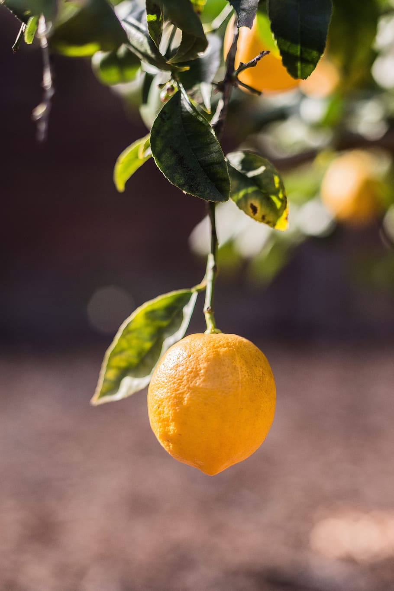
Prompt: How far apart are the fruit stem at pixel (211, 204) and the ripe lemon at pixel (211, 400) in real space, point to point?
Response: Roughly 10.0 centimetres.

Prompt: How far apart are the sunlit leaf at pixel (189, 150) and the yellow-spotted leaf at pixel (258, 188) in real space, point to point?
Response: Roughly 5.9 centimetres.

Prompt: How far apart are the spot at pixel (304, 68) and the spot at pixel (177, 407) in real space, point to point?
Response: Roughly 18.1 centimetres.

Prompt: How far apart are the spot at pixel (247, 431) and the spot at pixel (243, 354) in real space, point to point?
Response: Roughly 3.9 centimetres.

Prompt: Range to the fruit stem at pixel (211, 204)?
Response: 43.8 centimetres from the camera.

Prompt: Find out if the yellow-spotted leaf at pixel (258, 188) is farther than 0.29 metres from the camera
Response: yes

